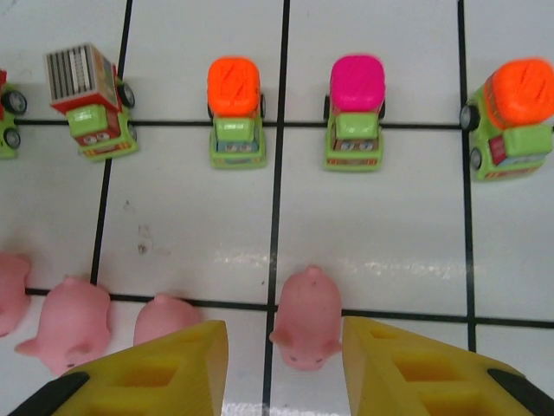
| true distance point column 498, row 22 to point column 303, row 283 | 182 millimeters |
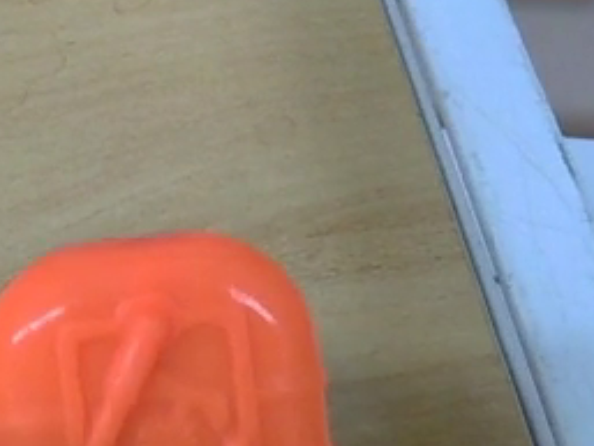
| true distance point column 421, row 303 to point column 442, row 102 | 27 millimeters |
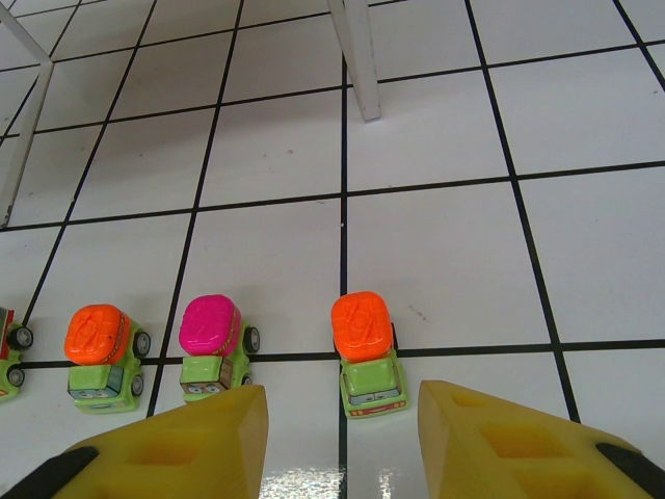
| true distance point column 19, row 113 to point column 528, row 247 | 433 millimeters |
